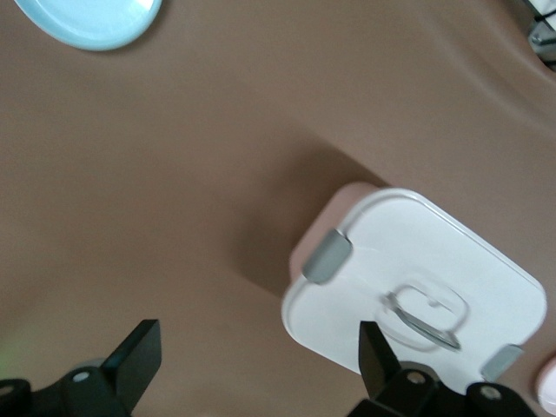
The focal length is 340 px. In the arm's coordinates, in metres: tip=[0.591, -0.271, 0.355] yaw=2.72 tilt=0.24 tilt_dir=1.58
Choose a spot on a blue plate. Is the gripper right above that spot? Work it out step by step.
Blue plate: at (95, 16)
Going straight down, the gripper lands at: (248, 181)
Offset right in the image ≈ -0.177 m
Offset up in the image ≈ 0.219 m
Image right, in the arm's axes = (cos(yaw), sin(yaw)) = (cos(2.72), sin(2.72)) = (-0.912, 0.409)
Image up, in the arm's axes = (-sin(yaw), cos(yaw)) = (-0.409, -0.912)
Move = offset right × image right + offset up × image up = -0.177 × (-0.912, 0.409) + 0.219 × (-0.409, -0.912) = (0.072, -0.272) m
Target = tip + move = (0.591, -0.271) + (0.072, -0.272) = (0.663, -0.543) m
Distance to move = √(0.072² + (-0.272)²) = 0.281 m
Lined up (within 0.02 m)? 0.281 ≥ 0.02, so no
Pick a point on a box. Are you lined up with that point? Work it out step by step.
Box: at (417, 260)
Going straight down, the gripper lands at: (248, 181)
Offset right in the image ≈ 0.195 m
Offset up in the image ≈ -0.071 m
Image right, in the arm's axes = (cos(yaw), sin(yaw)) = (cos(2.72), sin(2.72)) = (-0.912, 0.409)
Image up, in the arm's axes = (-sin(yaw), cos(yaw)) = (-0.409, -0.912)
Move = offset right × image right + offset up × image up = 0.195 × (-0.912, 0.409) + (-0.071) × (-0.409, -0.912) = (-0.149, 0.145) m
Target = tip + move = (0.591, -0.271) + (-0.149, 0.145) = (0.442, -0.126) m
Distance to move = √((-0.149)² + 0.145²) = 0.208 m
Lined up (within 0.02 m)? 0.208 ≥ 0.02, so no
